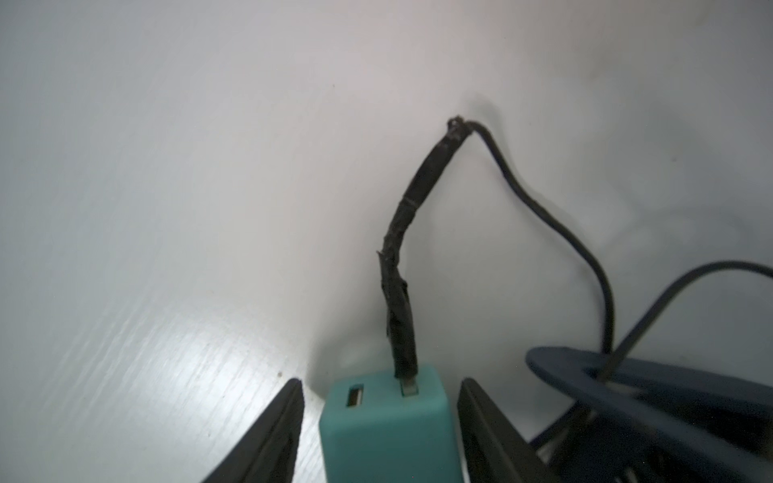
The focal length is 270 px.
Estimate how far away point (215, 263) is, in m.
0.10
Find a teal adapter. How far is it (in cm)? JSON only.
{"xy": [387, 435], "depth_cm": 8.0}
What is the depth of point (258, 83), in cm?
9.7
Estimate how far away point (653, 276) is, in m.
0.10
